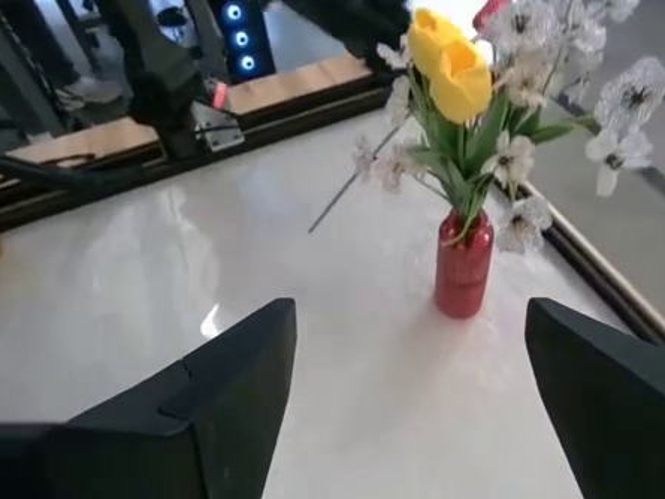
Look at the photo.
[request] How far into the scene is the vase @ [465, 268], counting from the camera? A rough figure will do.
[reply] 0.45 m
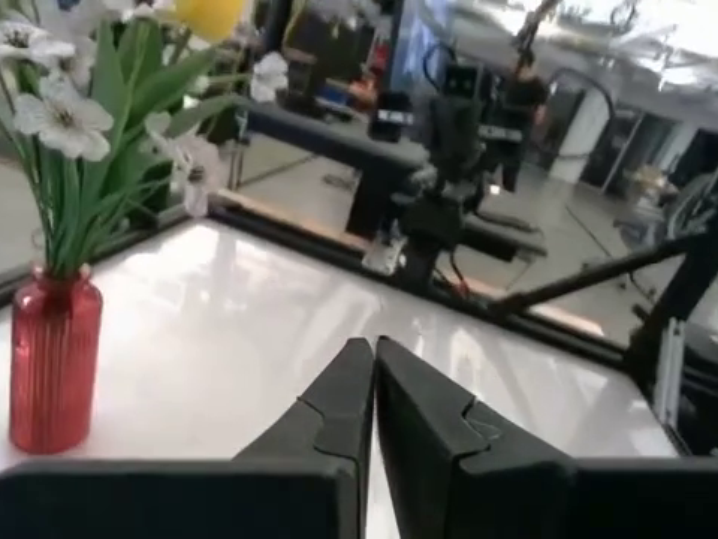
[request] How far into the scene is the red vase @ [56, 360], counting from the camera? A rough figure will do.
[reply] 0.29 m
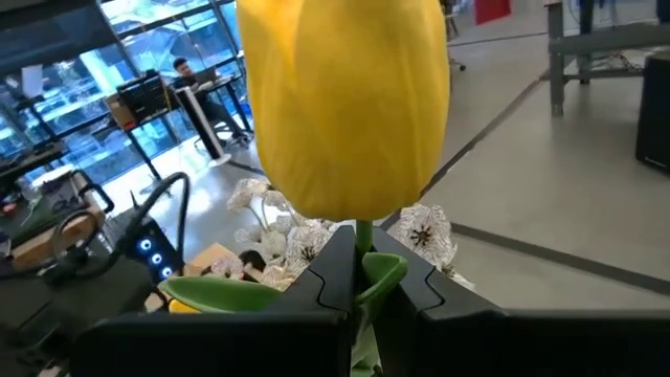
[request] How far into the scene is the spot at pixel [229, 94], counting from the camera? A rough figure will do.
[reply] 4.70 m
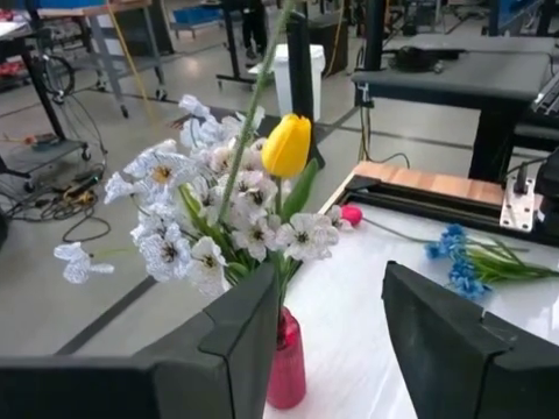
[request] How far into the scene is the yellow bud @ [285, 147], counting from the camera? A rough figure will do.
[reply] 0.26 m
